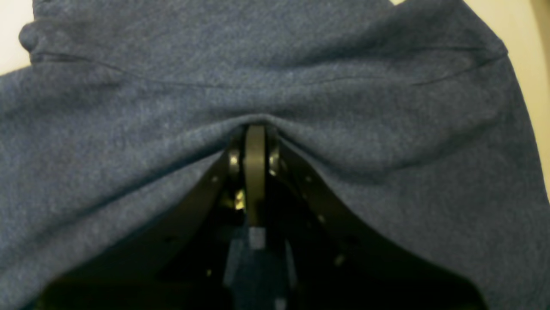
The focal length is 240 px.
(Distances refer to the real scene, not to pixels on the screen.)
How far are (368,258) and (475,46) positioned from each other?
0.568ft

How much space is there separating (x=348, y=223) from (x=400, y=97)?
11.0 centimetres

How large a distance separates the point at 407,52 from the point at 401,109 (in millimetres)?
40

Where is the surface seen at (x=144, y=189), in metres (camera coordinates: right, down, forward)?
(-0.072, 0.019, 0.128)

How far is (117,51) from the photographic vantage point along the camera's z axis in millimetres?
137

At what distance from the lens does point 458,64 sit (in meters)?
0.150

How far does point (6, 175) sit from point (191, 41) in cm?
12.6

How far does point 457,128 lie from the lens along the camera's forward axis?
0.140 m

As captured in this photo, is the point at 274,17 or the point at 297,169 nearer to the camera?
the point at 297,169

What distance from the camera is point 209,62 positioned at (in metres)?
0.140

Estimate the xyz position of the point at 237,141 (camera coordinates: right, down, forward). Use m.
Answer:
(-0.016, -0.006, 0.102)

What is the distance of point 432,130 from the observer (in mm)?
139

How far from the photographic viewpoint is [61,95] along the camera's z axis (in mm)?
129

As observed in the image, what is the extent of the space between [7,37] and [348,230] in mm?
217

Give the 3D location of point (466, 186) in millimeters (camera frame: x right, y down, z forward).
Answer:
(115, 18, 140)

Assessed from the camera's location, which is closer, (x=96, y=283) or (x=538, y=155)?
(x=96, y=283)

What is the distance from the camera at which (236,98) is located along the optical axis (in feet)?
0.450

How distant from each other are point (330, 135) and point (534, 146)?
5.19 inches

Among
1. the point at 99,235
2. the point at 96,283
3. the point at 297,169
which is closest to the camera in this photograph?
the point at 96,283

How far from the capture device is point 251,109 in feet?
0.451

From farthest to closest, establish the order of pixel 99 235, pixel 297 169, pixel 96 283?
pixel 99 235
pixel 297 169
pixel 96 283

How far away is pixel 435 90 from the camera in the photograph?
0.479 ft

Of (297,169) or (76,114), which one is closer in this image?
(297,169)
